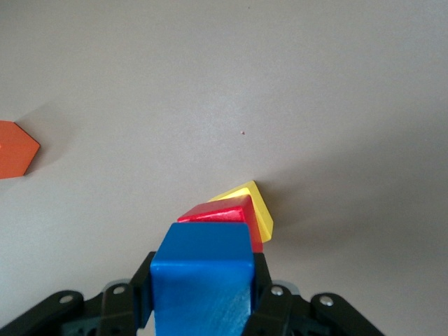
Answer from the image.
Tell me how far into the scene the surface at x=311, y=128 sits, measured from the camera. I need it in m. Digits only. 0.261
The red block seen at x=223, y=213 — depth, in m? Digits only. 0.177
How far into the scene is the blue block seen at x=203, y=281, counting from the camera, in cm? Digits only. 12.6
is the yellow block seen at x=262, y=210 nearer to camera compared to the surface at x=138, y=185 yes
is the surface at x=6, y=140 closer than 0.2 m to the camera no
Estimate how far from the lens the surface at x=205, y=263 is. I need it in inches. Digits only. 4.9
